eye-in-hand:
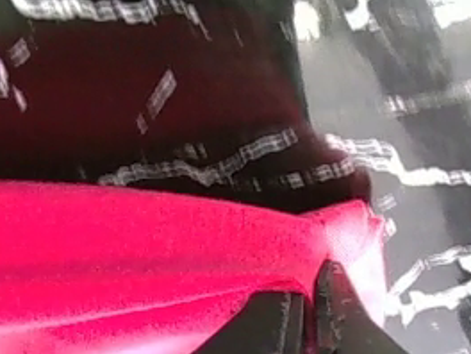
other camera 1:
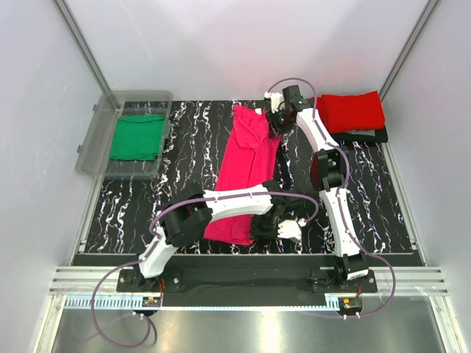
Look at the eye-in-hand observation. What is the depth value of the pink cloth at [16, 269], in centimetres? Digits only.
13.9
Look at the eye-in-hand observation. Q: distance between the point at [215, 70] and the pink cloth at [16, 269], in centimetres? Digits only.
5.4
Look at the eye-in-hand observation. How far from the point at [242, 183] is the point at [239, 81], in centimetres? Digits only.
2.9
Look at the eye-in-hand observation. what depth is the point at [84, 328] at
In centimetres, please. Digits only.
15.3
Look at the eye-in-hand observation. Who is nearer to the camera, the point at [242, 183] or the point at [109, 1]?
point at [109, 1]
